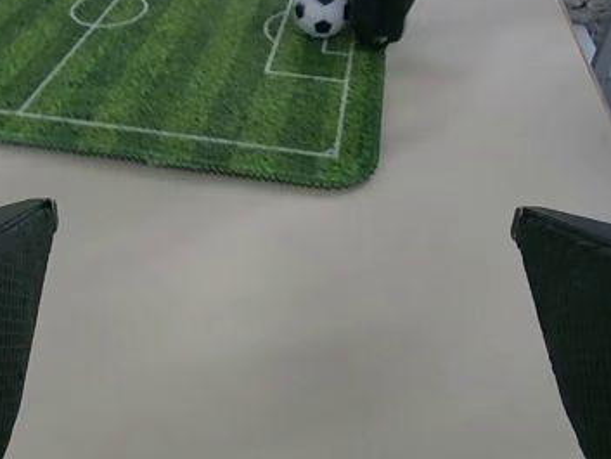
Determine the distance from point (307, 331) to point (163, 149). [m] 0.079 meters
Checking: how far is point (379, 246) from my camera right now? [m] 0.183 meters
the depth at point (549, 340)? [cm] 9.8 centimeters
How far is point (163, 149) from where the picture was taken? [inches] 8.1 inches
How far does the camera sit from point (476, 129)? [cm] 23.0 centimeters
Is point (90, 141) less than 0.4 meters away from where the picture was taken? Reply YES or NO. YES
